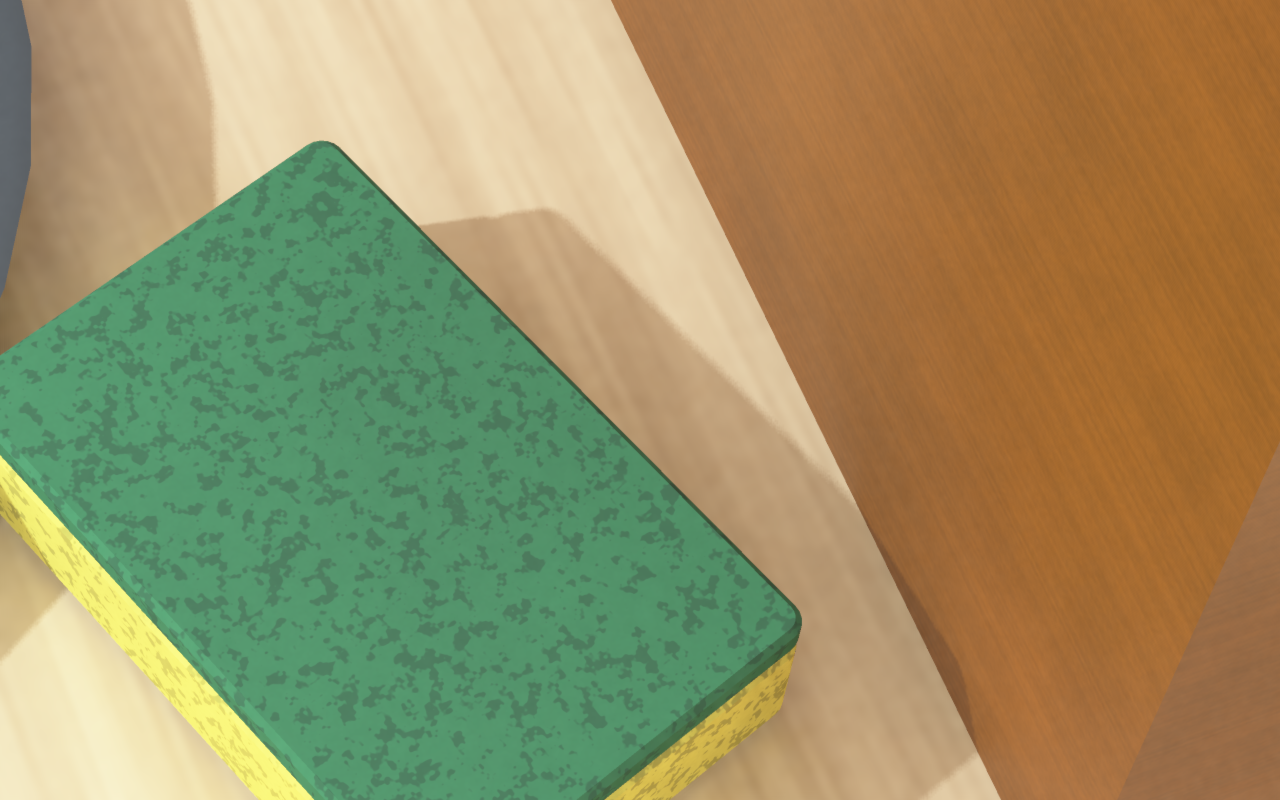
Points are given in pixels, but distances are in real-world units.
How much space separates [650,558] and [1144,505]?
91 millimetres

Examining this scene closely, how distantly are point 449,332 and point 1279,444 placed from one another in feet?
0.525

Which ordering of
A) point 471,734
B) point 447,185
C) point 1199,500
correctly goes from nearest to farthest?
point 1199,500 < point 471,734 < point 447,185

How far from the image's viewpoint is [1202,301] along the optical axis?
41.8 centimetres

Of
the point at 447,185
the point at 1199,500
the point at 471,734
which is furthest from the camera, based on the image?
the point at 447,185

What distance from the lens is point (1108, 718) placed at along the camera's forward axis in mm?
486

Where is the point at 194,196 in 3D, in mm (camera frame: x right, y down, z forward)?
(-68, -31, 578)

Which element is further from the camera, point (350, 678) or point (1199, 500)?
point (350, 678)

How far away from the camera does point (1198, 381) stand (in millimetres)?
425

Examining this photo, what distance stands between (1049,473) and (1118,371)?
0.115 feet

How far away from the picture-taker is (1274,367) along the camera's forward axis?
405 mm

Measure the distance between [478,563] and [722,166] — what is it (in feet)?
0.281

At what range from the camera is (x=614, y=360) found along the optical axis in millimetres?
569

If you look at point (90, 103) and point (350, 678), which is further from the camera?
point (90, 103)

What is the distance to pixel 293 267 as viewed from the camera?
21.28 inches

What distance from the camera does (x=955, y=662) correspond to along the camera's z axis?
1.768 ft

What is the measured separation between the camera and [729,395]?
1.863ft

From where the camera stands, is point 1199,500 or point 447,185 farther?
point 447,185

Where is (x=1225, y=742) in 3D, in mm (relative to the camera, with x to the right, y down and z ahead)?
(76, 44, 490)

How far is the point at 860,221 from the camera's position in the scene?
20.44 inches

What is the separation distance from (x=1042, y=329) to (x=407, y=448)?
103 mm

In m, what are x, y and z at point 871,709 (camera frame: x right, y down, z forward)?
(0.033, 0.044, 0.544)

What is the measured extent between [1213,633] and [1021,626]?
2.25 inches
